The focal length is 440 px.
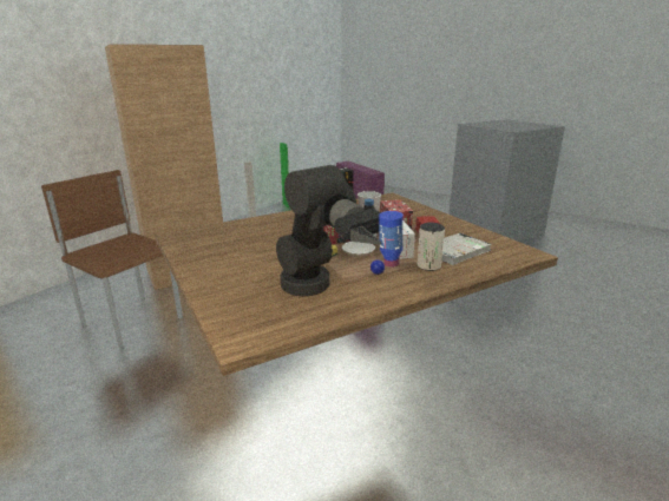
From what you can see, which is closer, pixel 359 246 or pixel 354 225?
pixel 354 225

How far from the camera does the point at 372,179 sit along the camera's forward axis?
9.465 ft

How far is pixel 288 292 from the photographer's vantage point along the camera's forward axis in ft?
3.58

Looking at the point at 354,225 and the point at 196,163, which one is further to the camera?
the point at 196,163

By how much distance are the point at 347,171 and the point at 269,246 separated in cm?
36.1

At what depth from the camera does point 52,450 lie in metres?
1.73

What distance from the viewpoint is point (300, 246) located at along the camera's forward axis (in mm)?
1042

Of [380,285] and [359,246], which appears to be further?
[359,246]

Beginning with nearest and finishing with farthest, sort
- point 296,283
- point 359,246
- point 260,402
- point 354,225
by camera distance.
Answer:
1. point 354,225
2. point 296,283
3. point 359,246
4. point 260,402

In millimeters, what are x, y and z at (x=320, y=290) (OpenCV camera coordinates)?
(-35, 99, 1090)

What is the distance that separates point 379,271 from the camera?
1173 millimetres

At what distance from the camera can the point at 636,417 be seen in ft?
6.17

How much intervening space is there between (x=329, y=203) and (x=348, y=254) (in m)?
0.35

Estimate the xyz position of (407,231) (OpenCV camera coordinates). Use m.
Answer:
(0.213, -0.055, 1.275)

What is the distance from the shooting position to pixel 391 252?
82.4 cm

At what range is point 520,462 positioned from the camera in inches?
66.01

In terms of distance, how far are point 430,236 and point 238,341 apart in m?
0.57

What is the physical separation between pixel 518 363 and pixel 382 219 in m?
1.76

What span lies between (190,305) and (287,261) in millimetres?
257

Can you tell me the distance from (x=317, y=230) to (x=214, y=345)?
345 millimetres

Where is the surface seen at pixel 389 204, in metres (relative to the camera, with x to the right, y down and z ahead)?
(0.198, -0.165, 1.561)

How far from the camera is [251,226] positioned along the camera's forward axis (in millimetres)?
1546

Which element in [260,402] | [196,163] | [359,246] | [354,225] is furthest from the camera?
[196,163]
